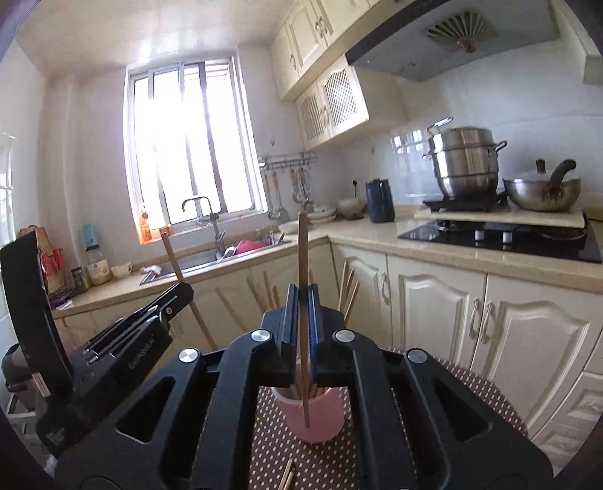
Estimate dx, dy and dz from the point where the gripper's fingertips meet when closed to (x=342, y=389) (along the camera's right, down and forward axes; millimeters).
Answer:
(65, 233, 196)

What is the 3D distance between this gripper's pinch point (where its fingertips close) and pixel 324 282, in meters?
1.09

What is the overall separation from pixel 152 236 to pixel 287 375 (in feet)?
5.30

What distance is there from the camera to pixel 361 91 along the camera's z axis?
1.01 m

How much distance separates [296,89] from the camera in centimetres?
143.1

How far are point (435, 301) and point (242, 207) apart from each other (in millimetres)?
1395

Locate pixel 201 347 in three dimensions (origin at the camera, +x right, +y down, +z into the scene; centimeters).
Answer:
(-49.0, 55.6, 94.2)

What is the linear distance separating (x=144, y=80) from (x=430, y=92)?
79.75 inches

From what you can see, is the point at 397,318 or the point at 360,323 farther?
the point at 360,323

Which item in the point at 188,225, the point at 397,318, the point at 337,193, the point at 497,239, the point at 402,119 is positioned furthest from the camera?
the point at 337,193

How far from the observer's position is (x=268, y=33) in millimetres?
1331

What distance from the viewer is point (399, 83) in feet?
3.57

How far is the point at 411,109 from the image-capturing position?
1.11m

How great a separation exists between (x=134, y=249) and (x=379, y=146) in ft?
5.85

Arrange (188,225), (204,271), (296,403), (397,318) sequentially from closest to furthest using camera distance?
1. (296,403)
2. (397,318)
3. (204,271)
4. (188,225)

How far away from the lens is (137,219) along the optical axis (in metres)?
1.27

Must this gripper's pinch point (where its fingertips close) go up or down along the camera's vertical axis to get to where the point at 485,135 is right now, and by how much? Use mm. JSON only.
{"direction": "up", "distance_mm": 372}

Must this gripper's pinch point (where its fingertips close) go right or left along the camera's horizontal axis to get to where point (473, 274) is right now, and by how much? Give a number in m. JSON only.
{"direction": "right", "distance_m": 0.463}

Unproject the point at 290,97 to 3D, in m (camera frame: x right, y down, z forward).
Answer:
(-0.100, -1.011, 1.541)

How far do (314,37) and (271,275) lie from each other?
1.34 meters

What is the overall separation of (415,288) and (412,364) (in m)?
0.77

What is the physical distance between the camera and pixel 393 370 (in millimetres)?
66

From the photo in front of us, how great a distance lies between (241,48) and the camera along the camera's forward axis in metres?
1.43

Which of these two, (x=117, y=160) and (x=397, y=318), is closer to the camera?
(x=397, y=318)

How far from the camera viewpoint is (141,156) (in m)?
1.31

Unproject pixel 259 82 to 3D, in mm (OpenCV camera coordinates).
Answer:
(-345, -1164, 1524)
